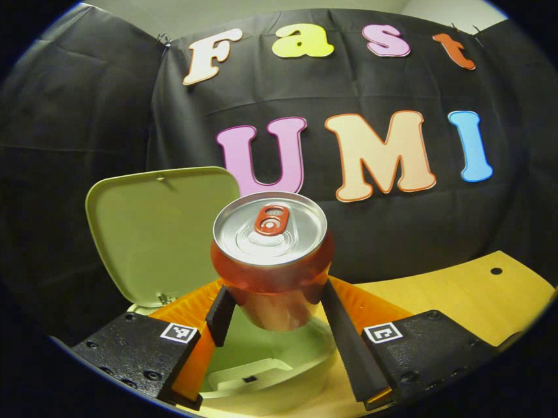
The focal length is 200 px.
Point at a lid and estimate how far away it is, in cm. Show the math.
Location: (271, 225)
Endpoints: (213, 228), (326, 228)
Span in pixels = 326 − 213 = 113 px
Actual span ≈ 5.5 cm
Depth = focal length × actual span ÷ span in pixels = 200 × 5.5 ÷ 113 = 9.7 cm
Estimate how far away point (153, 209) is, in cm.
19.3
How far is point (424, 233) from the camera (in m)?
0.530
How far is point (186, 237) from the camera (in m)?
0.218
